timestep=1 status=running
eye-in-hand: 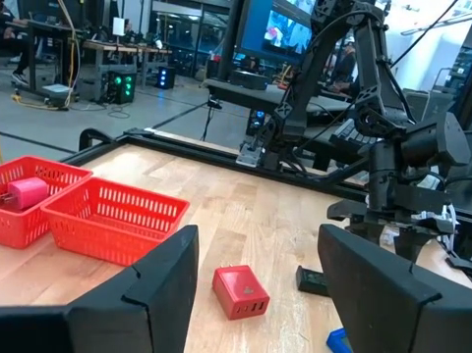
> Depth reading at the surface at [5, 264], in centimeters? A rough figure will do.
The distance from the camera to the surface at [5, 264] comes out to 34 centimetres.
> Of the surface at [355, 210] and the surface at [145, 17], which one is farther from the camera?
When the surface at [145, 17] and the surface at [355, 210] are compared by camera distance, the farther is the surface at [145, 17].
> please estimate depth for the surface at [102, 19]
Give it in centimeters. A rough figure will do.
The camera sees the surface at [102, 19] at a depth of 418 centimetres.
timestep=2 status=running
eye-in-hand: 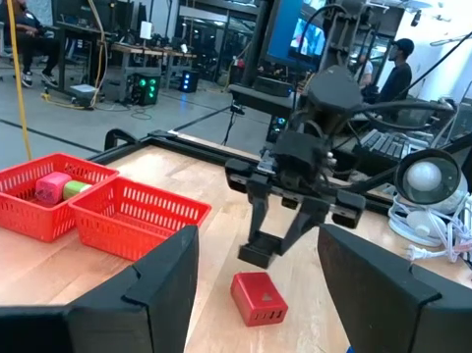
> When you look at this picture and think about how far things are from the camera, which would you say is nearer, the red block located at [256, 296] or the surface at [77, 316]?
Of the red block located at [256, 296] and the surface at [77, 316], the one in front from the camera's view is the surface at [77, 316].
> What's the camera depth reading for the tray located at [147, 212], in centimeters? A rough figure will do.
The tray located at [147, 212] sits 47 centimetres from the camera.
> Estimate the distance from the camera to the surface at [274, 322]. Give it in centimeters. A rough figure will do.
The surface at [274, 322] has a depth from the camera of 35 centimetres.
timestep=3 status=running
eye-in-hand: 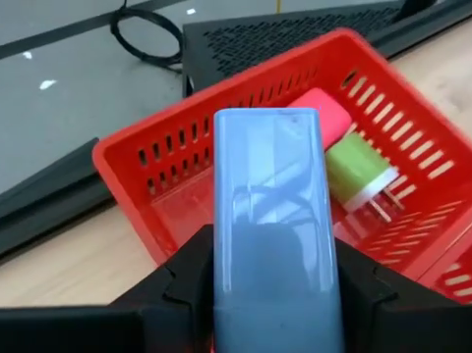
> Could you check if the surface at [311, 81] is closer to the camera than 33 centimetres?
yep
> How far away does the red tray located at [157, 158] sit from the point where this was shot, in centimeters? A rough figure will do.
From the viewpoint of this photo, the red tray located at [157, 158] is 15 centimetres away.
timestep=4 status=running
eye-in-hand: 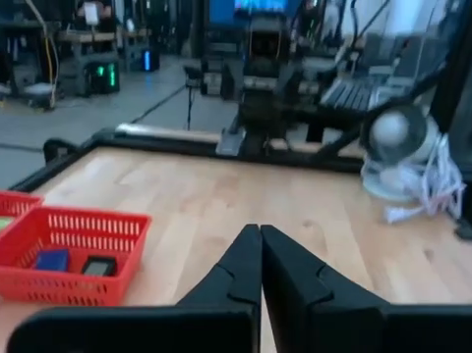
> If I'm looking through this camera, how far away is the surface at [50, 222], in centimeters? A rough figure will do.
The depth of the surface at [50, 222] is 39 centimetres.
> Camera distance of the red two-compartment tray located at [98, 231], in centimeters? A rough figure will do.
The estimated depth of the red two-compartment tray located at [98, 231] from the camera is 39 centimetres.
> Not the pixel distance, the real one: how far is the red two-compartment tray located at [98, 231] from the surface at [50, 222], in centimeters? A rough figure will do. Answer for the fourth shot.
Going straight from the red two-compartment tray located at [98, 231] to the surface at [50, 222] covers 6 centimetres.
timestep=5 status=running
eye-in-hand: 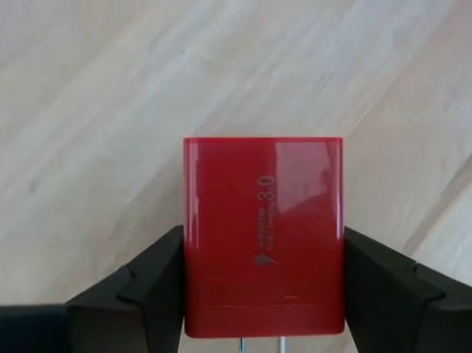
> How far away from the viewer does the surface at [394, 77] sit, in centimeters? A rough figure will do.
Looking through the camera, the surface at [394, 77] is about 13 centimetres away.
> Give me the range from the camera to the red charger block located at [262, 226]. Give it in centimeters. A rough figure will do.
In camera coordinates, the red charger block located at [262, 226] has a depth of 9 centimetres.
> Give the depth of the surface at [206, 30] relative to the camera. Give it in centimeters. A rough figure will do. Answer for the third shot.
The distance between the lens and the surface at [206, 30] is 63 centimetres.
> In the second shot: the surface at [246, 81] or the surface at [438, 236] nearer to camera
From the camera's viewpoint, the closer of the surface at [246, 81] and the surface at [438, 236] is the surface at [438, 236].
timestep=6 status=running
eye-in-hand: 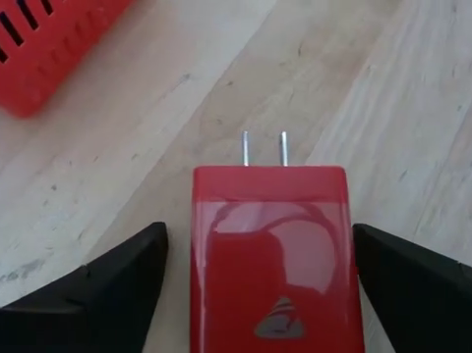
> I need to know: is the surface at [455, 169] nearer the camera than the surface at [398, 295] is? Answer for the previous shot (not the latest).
nope
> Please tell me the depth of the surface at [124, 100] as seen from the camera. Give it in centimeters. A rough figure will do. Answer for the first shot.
The surface at [124, 100] has a depth from the camera of 466 centimetres.
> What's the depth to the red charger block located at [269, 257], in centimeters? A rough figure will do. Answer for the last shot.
The camera is separated from the red charger block located at [269, 257] by 9 centimetres.
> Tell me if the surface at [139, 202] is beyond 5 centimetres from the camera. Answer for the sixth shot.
yep
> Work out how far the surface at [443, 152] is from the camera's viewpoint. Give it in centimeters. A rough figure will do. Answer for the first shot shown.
From where the picture was taken, the surface at [443, 152] is about 41 centimetres away.
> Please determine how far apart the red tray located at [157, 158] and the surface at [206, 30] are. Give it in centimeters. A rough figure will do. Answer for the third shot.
The Euclidean distance from the red tray located at [157, 158] to the surface at [206, 30] measures 55 centimetres.
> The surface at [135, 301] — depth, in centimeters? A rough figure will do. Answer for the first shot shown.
The distance from the camera to the surface at [135, 301] is 6 centimetres.
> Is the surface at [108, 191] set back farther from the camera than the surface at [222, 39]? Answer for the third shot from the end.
nope
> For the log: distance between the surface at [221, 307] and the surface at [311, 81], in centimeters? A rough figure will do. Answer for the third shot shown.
The surface at [221, 307] and the surface at [311, 81] are 15 centimetres apart.
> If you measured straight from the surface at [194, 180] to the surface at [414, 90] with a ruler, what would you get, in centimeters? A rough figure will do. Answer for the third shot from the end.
distance from the surface at [194, 180] to the surface at [414, 90] is roughly 45 centimetres
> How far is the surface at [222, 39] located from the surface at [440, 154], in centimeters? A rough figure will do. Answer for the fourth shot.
The Euclidean distance from the surface at [222, 39] to the surface at [440, 154] measures 78 centimetres.
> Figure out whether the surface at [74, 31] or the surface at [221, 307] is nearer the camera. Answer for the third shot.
Of the surface at [74, 31] and the surface at [221, 307], the one nearer the lens is the surface at [221, 307].
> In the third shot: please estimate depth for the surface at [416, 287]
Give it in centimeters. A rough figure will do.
The surface at [416, 287] is at a depth of 6 centimetres.
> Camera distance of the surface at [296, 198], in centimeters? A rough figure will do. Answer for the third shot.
The surface at [296, 198] sits 8 centimetres from the camera.
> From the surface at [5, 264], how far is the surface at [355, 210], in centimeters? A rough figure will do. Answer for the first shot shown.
Measured point to point, the surface at [5, 264] and the surface at [355, 210] are 43 centimetres apart.
